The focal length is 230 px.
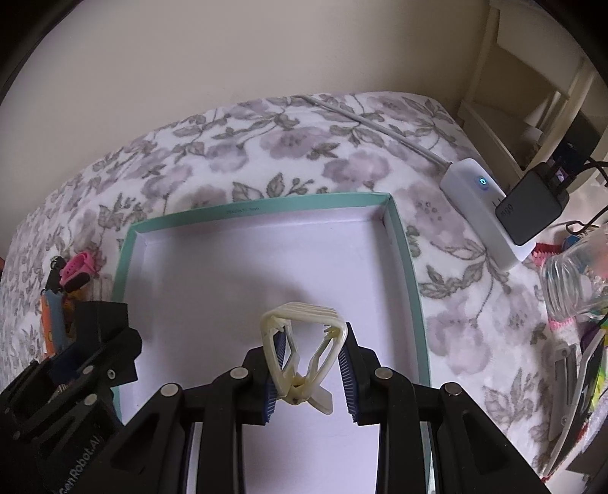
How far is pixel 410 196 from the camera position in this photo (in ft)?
0.648

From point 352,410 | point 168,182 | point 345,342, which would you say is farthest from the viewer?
point 168,182

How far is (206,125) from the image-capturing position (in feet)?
0.858

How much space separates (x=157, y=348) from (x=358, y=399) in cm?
16.3

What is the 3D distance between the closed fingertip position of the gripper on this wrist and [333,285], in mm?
48

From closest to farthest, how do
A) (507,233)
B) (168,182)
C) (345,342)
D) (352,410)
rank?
(352,410) → (345,342) → (507,233) → (168,182)

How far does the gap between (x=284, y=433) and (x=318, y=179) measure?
212 millimetres

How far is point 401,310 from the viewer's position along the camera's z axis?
6.05 inches

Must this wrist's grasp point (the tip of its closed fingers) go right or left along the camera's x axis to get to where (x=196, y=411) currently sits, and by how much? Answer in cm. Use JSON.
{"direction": "left", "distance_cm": 3.9}

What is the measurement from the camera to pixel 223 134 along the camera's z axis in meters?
0.248

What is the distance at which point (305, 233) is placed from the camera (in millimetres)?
184

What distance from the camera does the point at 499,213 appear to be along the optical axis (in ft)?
0.486

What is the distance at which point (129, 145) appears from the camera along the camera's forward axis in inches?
10.84

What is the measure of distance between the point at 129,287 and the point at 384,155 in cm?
28.0

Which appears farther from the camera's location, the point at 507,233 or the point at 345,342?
the point at 507,233

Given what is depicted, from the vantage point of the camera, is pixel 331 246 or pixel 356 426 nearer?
pixel 356 426

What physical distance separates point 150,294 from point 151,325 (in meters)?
0.028

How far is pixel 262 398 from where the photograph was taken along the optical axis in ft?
0.229

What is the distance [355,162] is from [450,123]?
19.9 cm

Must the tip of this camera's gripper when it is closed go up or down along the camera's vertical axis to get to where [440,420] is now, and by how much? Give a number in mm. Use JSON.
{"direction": "down", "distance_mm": 18}

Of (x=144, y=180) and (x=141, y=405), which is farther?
(x=144, y=180)

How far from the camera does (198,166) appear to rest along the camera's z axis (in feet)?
0.745

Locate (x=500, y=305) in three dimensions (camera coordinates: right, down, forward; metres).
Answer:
(0.170, 0.033, 0.153)

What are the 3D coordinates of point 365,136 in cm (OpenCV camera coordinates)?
(6.6, -14.9, 23.1)

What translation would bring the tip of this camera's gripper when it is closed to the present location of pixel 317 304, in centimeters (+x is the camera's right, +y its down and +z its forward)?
(0.6, -1.1, 3.3)

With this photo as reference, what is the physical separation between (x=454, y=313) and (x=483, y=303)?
0.113 feet

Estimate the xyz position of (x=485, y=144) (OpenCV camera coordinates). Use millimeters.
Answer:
(292, -203, 261)
